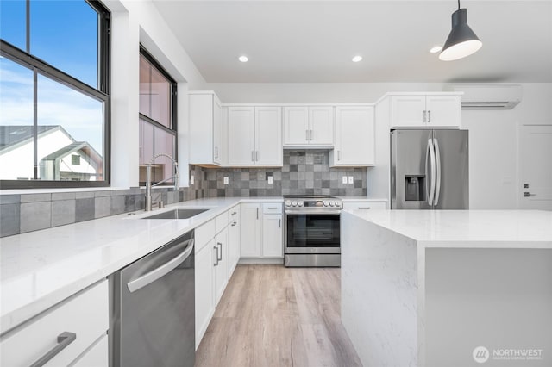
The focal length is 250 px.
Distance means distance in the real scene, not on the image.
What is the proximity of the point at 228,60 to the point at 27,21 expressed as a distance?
7.45 feet

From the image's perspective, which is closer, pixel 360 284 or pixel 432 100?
pixel 360 284

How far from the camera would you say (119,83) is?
72.6 inches

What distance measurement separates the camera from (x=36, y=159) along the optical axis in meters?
1.29

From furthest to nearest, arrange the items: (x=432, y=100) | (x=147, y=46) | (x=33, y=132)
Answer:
1. (x=432, y=100)
2. (x=147, y=46)
3. (x=33, y=132)

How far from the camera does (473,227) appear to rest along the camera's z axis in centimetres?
114

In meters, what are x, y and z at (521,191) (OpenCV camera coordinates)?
(3.89, 0.13, 4.03)

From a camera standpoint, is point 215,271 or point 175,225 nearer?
point 175,225

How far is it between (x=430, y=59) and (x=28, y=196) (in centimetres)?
412

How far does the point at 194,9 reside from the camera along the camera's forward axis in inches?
91.1

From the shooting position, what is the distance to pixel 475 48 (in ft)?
5.52

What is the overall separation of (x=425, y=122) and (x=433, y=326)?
9.59 ft

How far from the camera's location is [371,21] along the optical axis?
8.18ft

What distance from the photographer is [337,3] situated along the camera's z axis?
7.34 ft

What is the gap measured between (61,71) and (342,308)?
7.85ft

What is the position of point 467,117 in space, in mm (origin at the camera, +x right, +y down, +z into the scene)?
(3052, -1049, 4035)

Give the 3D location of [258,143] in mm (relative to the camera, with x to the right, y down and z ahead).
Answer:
(-259, -587, 3715)

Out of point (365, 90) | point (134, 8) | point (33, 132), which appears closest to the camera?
point (33, 132)

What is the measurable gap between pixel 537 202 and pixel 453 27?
13.1 feet

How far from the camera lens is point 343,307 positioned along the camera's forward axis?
1.92 meters

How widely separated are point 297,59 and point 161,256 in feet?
9.74

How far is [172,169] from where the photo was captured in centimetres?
290

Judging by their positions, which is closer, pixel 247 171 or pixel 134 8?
pixel 134 8
